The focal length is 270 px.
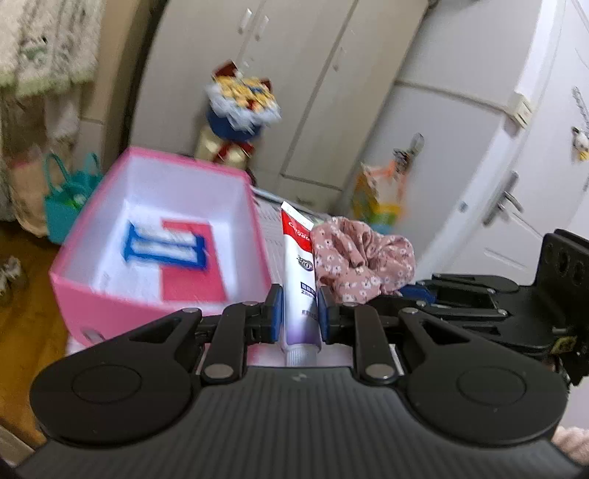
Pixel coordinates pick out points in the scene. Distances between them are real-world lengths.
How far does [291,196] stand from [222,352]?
1.32 metres

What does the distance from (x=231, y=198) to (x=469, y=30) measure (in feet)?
3.77

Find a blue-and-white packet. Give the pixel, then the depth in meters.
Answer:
(165,245), 0.362 meters

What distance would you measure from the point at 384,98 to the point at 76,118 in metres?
1.45

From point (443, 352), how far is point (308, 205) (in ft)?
4.54

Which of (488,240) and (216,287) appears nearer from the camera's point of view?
(216,287)

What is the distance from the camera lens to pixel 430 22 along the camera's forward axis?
962 mm

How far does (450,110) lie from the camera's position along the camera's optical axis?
33.34 inches

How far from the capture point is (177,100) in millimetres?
930

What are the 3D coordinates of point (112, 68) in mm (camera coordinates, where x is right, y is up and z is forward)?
(-790, 675, 827)

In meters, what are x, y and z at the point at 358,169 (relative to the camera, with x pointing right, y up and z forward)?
(0.309, 0.290, 1.353)

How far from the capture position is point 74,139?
35.48 inches

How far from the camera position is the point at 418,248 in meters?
0.90

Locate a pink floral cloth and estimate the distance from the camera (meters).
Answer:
(362, 254), 0.195 meters

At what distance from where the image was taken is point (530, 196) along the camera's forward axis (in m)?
0.80

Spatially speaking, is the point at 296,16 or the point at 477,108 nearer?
the point at 477,108

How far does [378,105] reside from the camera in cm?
119.7

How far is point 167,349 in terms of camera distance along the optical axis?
65 mm

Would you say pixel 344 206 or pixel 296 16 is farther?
pixel 344 206
